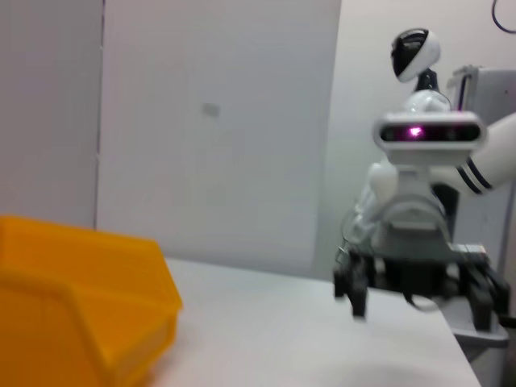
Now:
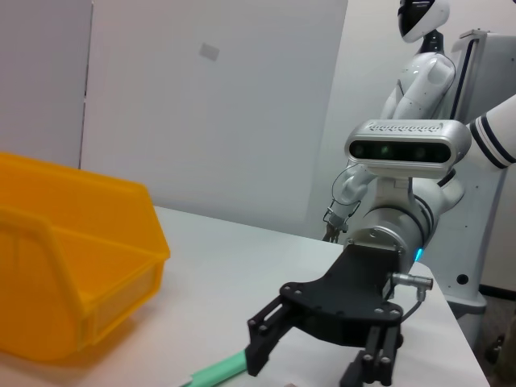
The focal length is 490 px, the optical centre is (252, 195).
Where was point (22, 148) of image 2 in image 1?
[40, 212]
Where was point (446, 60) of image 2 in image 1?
[441, 96]
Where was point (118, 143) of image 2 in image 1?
[129, 200]
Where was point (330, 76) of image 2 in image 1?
[325, 125]
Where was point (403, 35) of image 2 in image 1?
[397, 75]
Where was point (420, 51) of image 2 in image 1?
[415, 89]
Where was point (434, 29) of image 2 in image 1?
[427, 68]
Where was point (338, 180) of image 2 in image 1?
[346, 220]
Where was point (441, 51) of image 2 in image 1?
[436, 88]
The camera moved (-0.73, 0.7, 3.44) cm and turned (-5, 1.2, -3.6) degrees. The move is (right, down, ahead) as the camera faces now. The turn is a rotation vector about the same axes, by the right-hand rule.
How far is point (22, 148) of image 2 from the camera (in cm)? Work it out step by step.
In image 1: (40, 212)
Lens distortion: small
Without the rotation = (40, 212) rotated by (5, -1.2, 3.6) degrees = (28, 155)
Parallax in y = 155 − 148 = 7 px, too small to triangulate
Estimated depth ≈ 70.5 cm
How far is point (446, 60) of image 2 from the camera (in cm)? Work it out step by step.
In image 1: (441, 96)
Lens distortion: small
Without the rotation = (441, 96) rotated by (5, -1.2, 3.6) degrees = (440, 64)
Parallax in x = 440 − 446 = -6 px, too small to triangulate
Estimated depth ≈ 188.5 cm
